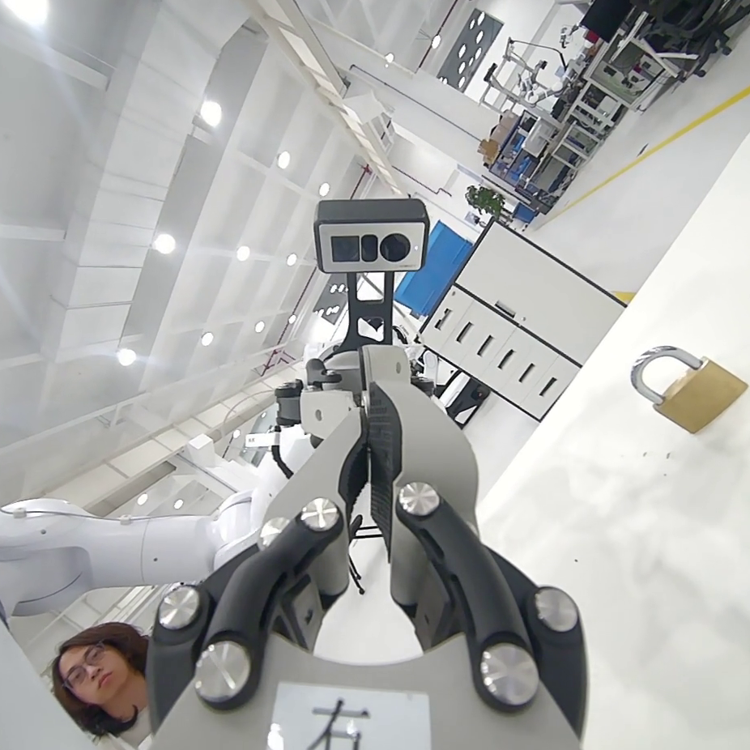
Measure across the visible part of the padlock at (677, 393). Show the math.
Actual span: about 4.5 cm
Opposite edges: (663, 416), (702, 358)
Apparent span = sqrt((702 - 663)^2 + (416 - 358)^2) = 70 px
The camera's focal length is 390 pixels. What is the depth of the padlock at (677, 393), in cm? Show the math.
Distance = focal length * actual span / apparent span = 390 * 4.5 / 70 = 25.1 cm
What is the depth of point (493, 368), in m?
2.060
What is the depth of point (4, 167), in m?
2.647
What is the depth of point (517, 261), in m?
1.889
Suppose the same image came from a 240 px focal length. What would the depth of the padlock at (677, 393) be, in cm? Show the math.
Distance = focal length * actual span / apparent span = 240 * 4.5 / 70 = 15.4 cm
